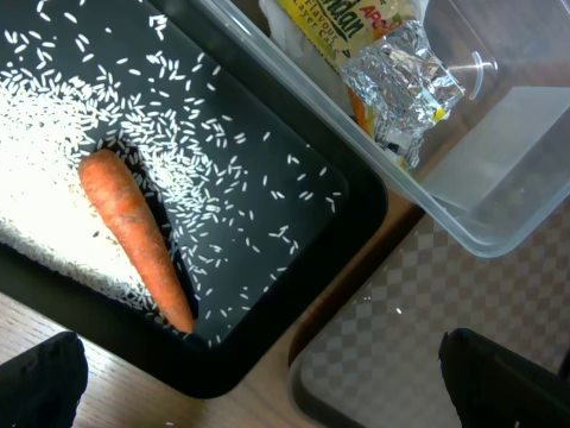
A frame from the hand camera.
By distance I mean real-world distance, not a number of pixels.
The distance from the spot at pixel column 422, row 92 to the spot at pixel column 179, row 20 is 15 centimetres.
The estimated depth of the spot at pixel column 538, row 172 from the camera is 20 centimetres.
The estimated depth of the spot at pixel column 230, row 41 from the camera is 22 centimetres.
